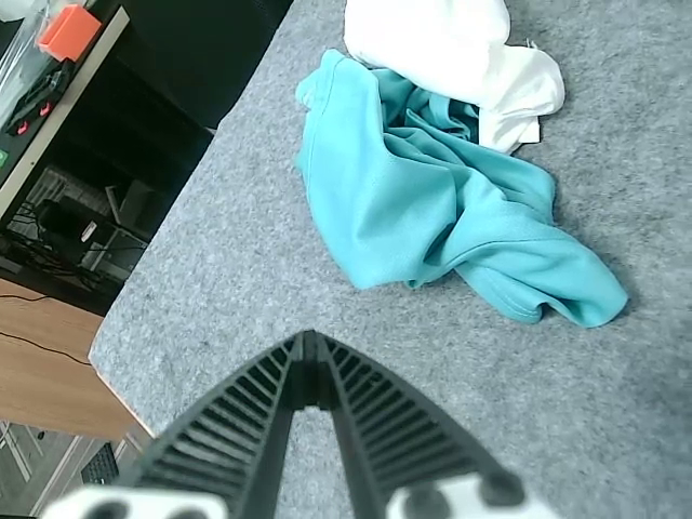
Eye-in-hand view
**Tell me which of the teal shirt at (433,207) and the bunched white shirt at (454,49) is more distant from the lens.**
Probably the bunched white shirt.

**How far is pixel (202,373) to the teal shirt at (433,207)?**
It comes to 21.5 cm.

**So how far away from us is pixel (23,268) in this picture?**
Roughly 126.7 cm.

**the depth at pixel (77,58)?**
The depth is 89.9 cm.

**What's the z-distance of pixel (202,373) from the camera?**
Somewhere near 35.3 cm.

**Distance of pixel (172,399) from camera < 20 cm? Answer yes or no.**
No

